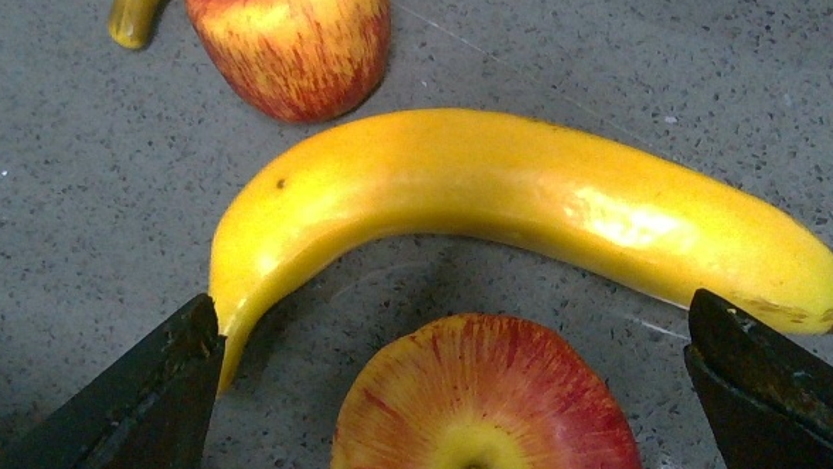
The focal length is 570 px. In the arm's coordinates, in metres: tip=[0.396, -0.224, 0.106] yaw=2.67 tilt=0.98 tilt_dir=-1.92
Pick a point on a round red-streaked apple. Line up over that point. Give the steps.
Round red-streaked apple: at (488, 428)
Spot straight below the gripper: (449, 326)
Gap right in the picture ≈ 0.007 m
Gap up in the picture ≈ -0.021 m
Picture right, in the arm's axes = (cos(yaw), sin(yaw)) = (cos(2.67), sin(2.67)) = (-0.891, 0.454)
Picture up, in the arm's axes = (-sin(yaw), cos(yaw)) = (-0.454, -0.891)
Move = gap right · picture right + gap up · picture up = 0.007 · (-0.891, 0.454) + (-0.021) · (-0.454, -0.891) = (0.003, 0.022) m
Goal = tip + move = (0.396, -0.224) + (0.003, 0.022) = (0.399, -0.202) m
Length of the move = √(0.003² + 0.022²) = 0.022 m
Lined up before moving (within 0.02 m)? 0.022 ≥ 0.02, so no
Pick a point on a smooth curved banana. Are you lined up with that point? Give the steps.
Smooth curved banana: at (505, 194)
Spot straight below the gripper: (449, 326)
Gap right in the picture ≈ 0.015 m
Gap up in the picture ≈ 0.043 m
Picture right, in the arm's axes = (cos(yaw), sin(yaw)) = (cos(2.67), sin(2.67)) = (-0.891, 0.454)
Picture up, in the arm's axes = (-sin(yaw), cos(yaw)) = (-0.454, -0.891)
Move = gap right · picture right + gap up · picture up = 0.015 · (-0.891, 0.454) + 0.043 · (-0.454, -0.891) = (-0.033, -0.032) m
Goal = tip + move = (0.396, -0.224) + (-0.033, -0.032) = (0.363, -0.256) m
Length of the move = √((-0.033)² + (-0.032)²) = 0.046 m
Lined up (within 0.02 m)? 0.046 ≥ 0.02, so no
